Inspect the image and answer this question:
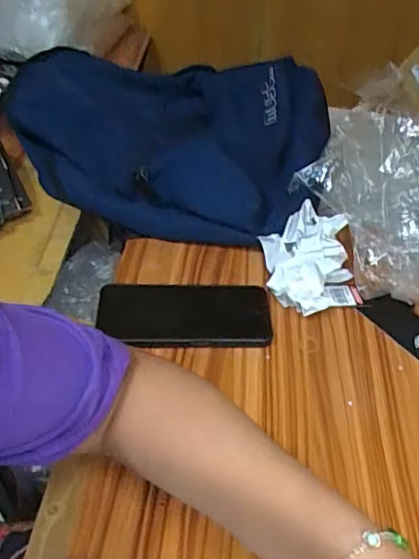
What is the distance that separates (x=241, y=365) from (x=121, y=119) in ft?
1.26

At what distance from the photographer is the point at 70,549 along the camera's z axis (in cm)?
38.9

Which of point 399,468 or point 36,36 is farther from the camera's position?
point 36,36

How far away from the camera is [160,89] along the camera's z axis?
2.630 ft

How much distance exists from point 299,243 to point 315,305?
8.5cm

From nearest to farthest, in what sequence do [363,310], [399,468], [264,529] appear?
[264,529], [399,468], [363,310]

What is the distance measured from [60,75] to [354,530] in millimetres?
726

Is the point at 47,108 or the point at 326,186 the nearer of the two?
the point at 326,186

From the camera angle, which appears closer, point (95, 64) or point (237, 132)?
point (237, 132)

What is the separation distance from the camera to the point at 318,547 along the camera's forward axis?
0.26 m

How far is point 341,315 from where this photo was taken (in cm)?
57.3

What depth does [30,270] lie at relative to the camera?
0.59 metres

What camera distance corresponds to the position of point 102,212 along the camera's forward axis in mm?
651

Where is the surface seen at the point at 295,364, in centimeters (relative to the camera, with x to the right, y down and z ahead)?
(8.4, 8.2, 52.3)

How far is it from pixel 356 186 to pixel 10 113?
470mm

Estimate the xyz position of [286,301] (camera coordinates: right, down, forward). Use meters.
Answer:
(0.081, 0.023, 0.574)

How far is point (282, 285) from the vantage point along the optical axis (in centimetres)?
57.0

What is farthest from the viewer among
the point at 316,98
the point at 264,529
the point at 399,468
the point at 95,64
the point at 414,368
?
the point at 95,64

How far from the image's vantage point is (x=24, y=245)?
0.63 m

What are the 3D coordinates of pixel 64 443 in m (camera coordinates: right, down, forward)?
(-0.087, 0.099, 0.329)

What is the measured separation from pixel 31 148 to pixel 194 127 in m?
0.21

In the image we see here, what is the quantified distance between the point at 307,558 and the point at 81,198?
1.627 ft

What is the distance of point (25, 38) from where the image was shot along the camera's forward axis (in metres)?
0.90
